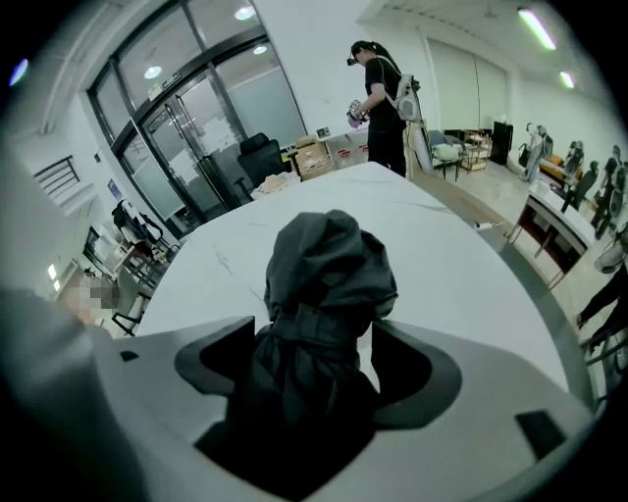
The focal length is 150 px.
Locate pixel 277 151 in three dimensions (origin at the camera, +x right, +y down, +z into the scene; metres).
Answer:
(-0.408, -1.132, 1.529)

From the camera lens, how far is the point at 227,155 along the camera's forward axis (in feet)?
6.66

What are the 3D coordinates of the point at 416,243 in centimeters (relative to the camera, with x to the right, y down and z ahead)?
(14.3, -0.6, 17.8)

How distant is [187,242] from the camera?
1.466 feet

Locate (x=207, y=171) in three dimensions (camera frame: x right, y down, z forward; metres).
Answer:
(-1.850, -1.368, 2.129)

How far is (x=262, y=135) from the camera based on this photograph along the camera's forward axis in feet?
4.69

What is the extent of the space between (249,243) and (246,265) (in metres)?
0.06

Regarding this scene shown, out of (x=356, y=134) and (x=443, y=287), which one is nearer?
(x=443, y=287)

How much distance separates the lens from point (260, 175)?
1.63m

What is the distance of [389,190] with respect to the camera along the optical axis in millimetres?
278

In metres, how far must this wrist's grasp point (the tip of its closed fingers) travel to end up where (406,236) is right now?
0.18

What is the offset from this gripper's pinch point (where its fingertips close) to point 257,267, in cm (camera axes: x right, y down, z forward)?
(-8.7, -2.0, 13.8)

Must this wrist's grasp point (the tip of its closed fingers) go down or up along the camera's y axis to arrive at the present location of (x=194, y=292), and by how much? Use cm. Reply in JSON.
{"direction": "down", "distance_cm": 3.8}

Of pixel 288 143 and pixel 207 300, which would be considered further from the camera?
pixel 288 143

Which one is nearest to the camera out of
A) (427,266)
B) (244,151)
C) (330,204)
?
(427,266)

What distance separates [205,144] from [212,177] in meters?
0.60

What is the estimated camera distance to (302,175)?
1555mm

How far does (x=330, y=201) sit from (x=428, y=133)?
2893mm

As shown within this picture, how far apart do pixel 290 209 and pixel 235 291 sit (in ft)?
0.73

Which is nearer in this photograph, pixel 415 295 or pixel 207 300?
pixel 415 295

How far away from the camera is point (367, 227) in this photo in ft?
0.75

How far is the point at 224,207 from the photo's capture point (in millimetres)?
2642

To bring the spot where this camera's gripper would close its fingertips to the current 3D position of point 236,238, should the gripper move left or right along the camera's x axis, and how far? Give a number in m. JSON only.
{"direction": "left", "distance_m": 0.175}

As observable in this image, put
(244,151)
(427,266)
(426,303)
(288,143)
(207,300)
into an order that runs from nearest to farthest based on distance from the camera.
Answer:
(426,303), (427,266), (207,300), (244,151), (288,143)

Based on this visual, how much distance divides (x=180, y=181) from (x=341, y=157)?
2.92 meters

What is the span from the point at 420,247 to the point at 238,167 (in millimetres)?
2825

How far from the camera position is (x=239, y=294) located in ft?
0.70
